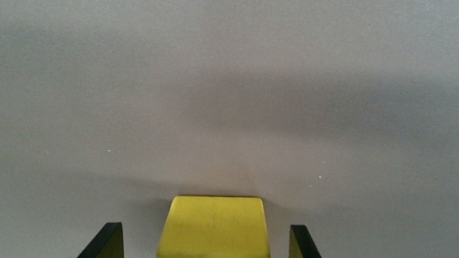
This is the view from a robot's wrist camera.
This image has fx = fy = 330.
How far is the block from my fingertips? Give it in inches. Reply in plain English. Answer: The Euclidean distance from the gripper fingertips to the block is 1.0 inches.
